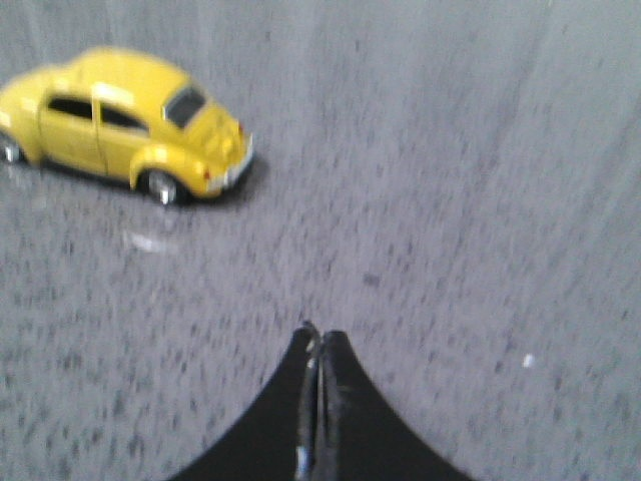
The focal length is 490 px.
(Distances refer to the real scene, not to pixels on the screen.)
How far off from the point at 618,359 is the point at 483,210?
76 millimetres

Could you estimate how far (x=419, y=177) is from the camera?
0.732 feet

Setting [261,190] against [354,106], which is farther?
[354,106]

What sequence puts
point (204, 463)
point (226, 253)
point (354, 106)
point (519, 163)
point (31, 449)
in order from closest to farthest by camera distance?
point (204, 463), point (31, 449), point (226, 253), point (519, 163), point (354, 106)

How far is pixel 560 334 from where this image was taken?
6.44 inches

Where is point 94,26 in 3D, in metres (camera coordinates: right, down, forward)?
(-0.144, -0.128, 0.311)

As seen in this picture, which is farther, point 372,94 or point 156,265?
point 372,94

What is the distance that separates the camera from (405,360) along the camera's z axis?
5.92 inches

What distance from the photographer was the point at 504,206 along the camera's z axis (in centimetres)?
21.2

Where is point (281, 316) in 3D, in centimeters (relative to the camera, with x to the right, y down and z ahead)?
(-1.4, 2.8, 15.8)

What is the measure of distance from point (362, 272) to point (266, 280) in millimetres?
34

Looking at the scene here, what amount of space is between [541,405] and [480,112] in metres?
0.177

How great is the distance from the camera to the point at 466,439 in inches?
5.26

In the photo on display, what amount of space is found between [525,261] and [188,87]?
0.147 meters

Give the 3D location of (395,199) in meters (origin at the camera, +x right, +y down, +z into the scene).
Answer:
(0.030, -0.013, 0.209)

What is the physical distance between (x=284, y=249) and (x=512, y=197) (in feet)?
0.350

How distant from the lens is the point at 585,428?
0.458ft

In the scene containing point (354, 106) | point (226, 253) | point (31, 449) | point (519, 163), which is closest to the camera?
point (31, 449)

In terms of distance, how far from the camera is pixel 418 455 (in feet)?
0.219

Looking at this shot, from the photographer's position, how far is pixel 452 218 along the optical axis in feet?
0.667

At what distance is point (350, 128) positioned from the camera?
0.250 metres

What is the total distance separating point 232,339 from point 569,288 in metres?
0.121
